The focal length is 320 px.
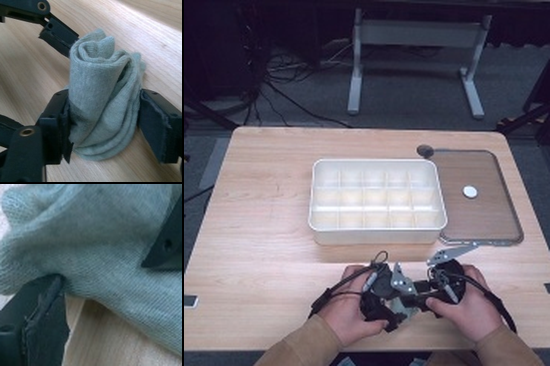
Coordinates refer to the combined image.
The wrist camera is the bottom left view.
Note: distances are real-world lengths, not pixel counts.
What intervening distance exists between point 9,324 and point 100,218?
0.037m

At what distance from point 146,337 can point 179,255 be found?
0.039 metres

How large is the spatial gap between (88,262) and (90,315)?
27mm

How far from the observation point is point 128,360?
108mm

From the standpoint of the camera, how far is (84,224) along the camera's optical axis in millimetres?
89

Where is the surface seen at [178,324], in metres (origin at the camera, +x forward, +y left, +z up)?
(0.098, -0.028, -0.016)

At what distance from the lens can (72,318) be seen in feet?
0.376

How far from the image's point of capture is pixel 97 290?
99 millimetres

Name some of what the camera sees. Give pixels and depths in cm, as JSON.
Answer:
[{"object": "rolled grey-green sock", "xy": [134, 263], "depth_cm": 9.8}]

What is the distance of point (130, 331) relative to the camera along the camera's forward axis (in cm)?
11.1

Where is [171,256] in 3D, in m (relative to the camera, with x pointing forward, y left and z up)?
(0.082, -0.021, 0.005)

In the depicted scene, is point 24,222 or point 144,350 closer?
point 24,222

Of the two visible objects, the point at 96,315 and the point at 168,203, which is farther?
the point at 96,315

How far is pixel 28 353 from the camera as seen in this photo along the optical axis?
69 millimetres

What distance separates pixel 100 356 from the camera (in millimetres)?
110

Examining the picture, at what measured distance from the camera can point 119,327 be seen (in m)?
0.112
